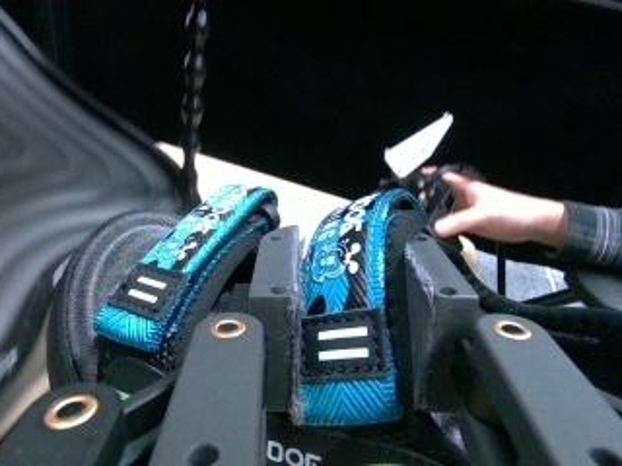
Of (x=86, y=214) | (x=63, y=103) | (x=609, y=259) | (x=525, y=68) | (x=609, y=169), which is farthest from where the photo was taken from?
(x=609, y=169)

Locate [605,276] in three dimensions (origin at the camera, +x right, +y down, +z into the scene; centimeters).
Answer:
(33.3, 5.0, 47.6)

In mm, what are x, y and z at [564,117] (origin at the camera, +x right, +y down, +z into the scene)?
(747, -341, 1242)

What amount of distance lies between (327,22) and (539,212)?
97.2 centimetres

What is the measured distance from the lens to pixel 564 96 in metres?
1.211

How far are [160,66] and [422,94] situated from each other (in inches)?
31.71

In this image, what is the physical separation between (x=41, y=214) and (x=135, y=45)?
1.183 meters

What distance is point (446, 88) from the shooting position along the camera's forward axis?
4.128 ft

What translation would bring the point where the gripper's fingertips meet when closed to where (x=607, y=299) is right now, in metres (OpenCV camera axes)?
(0.304, 0.063, 0.330)

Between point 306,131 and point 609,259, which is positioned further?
point 306,131

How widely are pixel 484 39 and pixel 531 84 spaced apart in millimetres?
191

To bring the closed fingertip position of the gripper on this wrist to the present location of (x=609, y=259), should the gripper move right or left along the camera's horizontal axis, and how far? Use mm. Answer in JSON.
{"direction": "right", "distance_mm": 323}

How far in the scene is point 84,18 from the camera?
121.0cm

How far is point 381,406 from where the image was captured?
3.26 inches

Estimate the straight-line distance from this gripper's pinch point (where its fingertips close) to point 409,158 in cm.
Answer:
37.4

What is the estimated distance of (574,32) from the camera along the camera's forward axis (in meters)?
1.118

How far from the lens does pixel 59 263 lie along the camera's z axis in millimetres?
248

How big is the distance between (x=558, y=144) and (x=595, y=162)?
13.2 cm

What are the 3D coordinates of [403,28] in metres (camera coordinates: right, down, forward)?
(0.261, -0.580, 1.191)

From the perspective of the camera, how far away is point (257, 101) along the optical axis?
55.08 inches

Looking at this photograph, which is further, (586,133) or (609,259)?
(586,133)

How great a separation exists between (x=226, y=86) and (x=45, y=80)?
112.6cm

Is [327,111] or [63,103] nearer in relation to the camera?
[63,103]

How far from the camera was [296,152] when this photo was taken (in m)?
1.473

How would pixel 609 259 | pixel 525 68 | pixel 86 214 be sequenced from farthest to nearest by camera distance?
pixel 525 68, pixel 609 259, pixel 86 214

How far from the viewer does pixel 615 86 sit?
1174 mm

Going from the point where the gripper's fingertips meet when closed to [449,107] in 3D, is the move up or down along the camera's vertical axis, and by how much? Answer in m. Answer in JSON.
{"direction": "up", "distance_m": 0.389}
